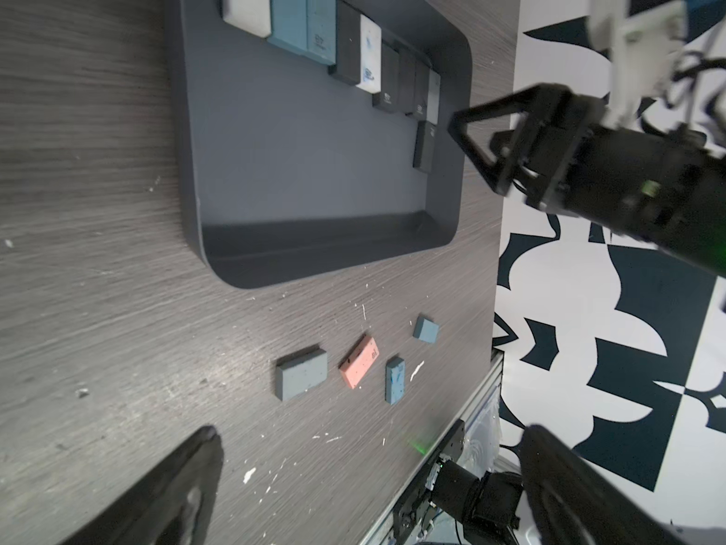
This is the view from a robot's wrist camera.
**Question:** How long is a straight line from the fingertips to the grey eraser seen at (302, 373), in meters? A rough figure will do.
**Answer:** Around 0.16 m.

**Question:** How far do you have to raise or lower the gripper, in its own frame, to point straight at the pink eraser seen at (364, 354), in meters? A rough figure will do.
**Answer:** 0.12 m down.

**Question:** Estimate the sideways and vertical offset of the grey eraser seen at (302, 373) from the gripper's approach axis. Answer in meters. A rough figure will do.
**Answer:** 0.05 m left, 0.09 m down.

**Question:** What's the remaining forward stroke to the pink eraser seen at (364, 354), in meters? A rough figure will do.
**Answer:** Around 0.18 m.

